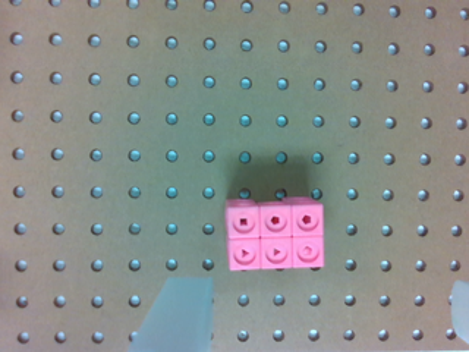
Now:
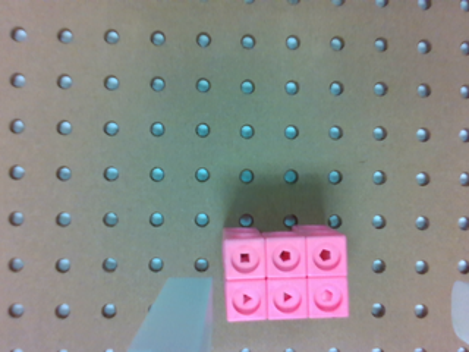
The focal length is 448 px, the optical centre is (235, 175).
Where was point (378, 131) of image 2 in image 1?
[354, 120]
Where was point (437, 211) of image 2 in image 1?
[400, 186]
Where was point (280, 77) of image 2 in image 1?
[273, 74]
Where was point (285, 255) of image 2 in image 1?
[275, 220]
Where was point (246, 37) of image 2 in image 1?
[245, 41]
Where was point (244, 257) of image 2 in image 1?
[242, 221]
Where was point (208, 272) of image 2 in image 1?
[214, 234]
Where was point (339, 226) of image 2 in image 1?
[320, 198]
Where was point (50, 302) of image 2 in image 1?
[87, 259]
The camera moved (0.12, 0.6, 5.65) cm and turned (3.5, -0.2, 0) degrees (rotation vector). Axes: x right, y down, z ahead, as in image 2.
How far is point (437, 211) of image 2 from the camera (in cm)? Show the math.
In image 1: (400, 186)
Lens distortion: small
Without the rotation = (400, 186) rotated by (-3.5, 0.2, 0) degrees = (402, 213)
Parallax in x = 402 - 437 = -35 px
Pixels from centre = 402 - 235 = 167 px
Depth = (focal length × move right - pixels from centre × move ahead) / parallax = (448 × 0.12 - 167 × 5.65) / (-35) = (53.76 - 943.55) / (-35) = -889.79 / (-35) = 25.4 cm
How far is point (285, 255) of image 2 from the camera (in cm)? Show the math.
In image 1: (275, 220)
Lens distortion: small
Without the rotation = (275, 220) rotated by (-3.5, 0.2, 0) degrees = (277, 248)
Parallax in x = 277 - 285 = -8 px, too small to triangulate
Estimated depth ≈ 22.3 cm
